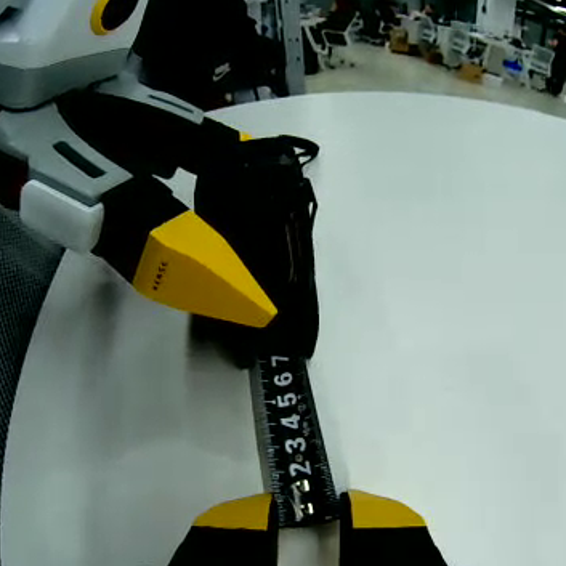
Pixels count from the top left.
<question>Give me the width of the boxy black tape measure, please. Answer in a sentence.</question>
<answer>From the image, the width of the boxy black tape measure is estimated at 2.4 cm.</answer>
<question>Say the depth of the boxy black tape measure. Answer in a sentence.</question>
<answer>The distance from the camera to the boxy black tape measure is 11.5 cm.</answer>
